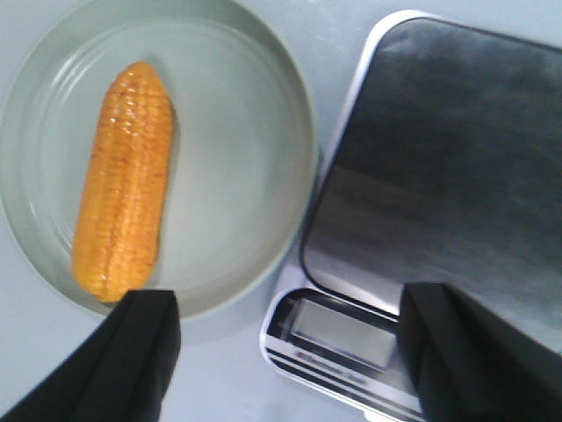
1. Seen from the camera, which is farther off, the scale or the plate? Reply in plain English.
Comparing the plate and the scale, the more distant object is the plate.
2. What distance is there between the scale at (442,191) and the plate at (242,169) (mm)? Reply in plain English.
The real-world distance between the scale at (442,191) and the plate at (242,169) is approximately 112 mm.
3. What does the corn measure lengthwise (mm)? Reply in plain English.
Physically, the corn is about 132 mm in length.
